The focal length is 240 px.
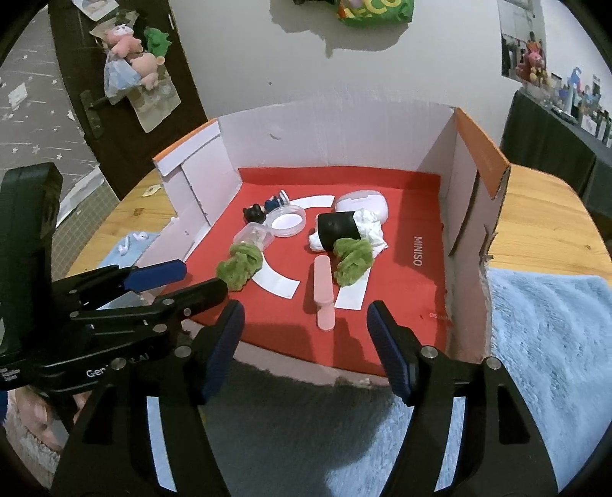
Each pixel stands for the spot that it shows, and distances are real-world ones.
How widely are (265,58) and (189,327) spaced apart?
1332 millimetres

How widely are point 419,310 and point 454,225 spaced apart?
0.086 m

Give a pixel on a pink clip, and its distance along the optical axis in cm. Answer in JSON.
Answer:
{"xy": [324, 290], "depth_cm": 15.6}

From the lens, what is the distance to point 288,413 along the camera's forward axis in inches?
5.08

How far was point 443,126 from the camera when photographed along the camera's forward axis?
17.9cm

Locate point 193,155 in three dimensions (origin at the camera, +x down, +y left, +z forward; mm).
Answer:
(-101, 126, 234)

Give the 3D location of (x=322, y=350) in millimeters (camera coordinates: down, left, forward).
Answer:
(73, -13, 150)

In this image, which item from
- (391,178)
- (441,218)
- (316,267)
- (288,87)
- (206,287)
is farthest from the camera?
(288,87)

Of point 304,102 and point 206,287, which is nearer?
point 206,287

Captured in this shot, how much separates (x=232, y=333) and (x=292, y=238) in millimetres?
149

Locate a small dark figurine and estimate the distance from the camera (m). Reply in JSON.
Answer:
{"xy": [260, 210], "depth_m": 0.250}

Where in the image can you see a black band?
(344,229)

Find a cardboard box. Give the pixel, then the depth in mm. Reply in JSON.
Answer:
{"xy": [477, 183], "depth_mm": 128}

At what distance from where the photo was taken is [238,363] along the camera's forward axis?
160mm

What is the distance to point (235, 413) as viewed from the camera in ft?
0.436

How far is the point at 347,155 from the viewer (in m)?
0.248

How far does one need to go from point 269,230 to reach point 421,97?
3.729 ft

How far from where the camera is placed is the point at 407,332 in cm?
8.7

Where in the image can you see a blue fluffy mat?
(547, 344)

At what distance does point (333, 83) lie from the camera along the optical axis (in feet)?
3.259

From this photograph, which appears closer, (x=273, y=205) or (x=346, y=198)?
(x=346, y=198)

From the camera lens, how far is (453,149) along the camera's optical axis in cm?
18.9
